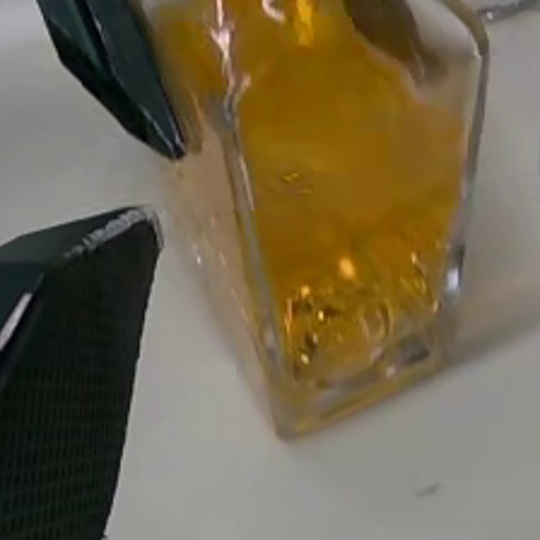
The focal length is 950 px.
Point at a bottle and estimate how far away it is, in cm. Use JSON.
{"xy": [319, 56], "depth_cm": 16.6}
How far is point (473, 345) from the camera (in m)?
0.251
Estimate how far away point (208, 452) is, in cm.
23.3
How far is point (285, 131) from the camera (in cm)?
16.9
